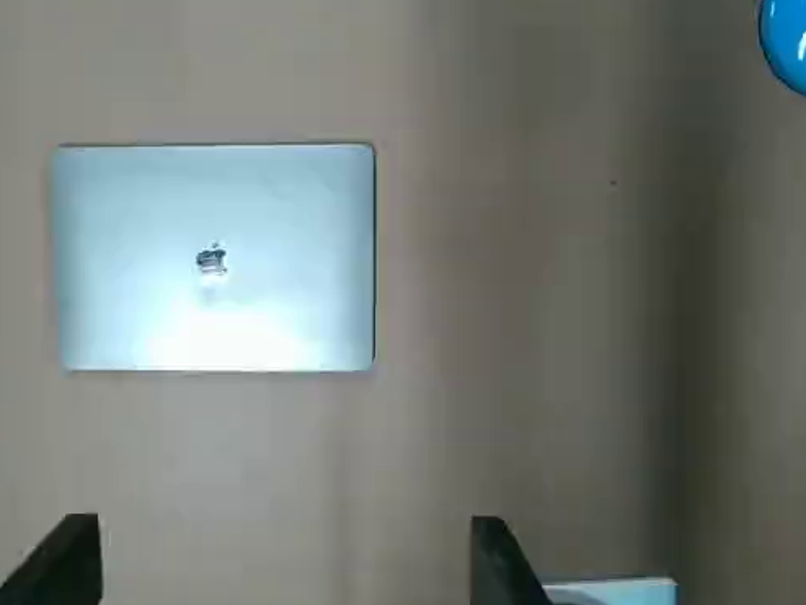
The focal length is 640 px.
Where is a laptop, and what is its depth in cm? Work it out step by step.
Pixel: (206, 258)
Edges: (53, 257), (374, 257)
Apparent size = 374 - 53 = 321 px
True size: about 31.0 cm
Distance from the camera = focal length * true size / apparent size = 640 * 31.0 / 321 = 61.8 cm
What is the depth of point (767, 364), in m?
0.60
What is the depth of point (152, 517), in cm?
63.4
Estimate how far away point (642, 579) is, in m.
0.63
